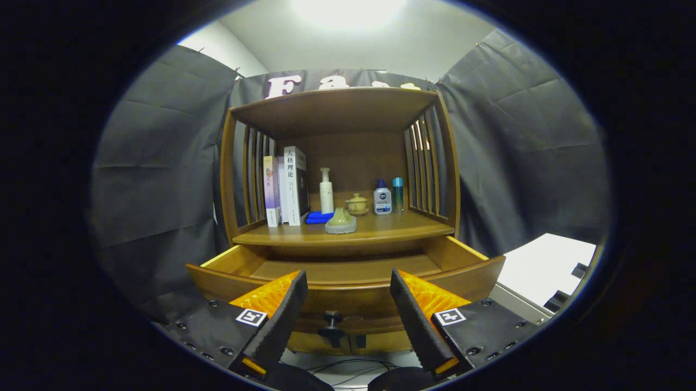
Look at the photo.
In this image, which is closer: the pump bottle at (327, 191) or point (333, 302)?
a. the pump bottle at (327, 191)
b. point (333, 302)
b

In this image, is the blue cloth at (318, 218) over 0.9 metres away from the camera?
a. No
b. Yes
a

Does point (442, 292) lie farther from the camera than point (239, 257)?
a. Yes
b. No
b

